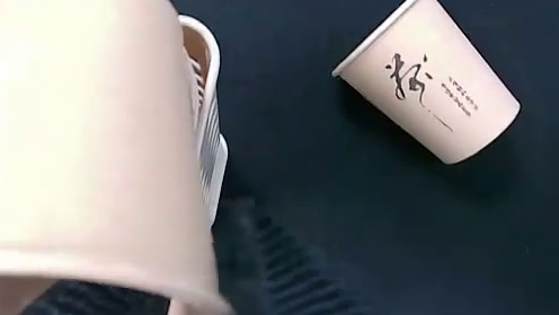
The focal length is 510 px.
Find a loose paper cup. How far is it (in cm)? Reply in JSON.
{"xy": [434, 89], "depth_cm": 26.1}
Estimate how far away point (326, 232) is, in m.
0.309
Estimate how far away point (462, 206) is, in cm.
30.8
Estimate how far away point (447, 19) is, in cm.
26.5
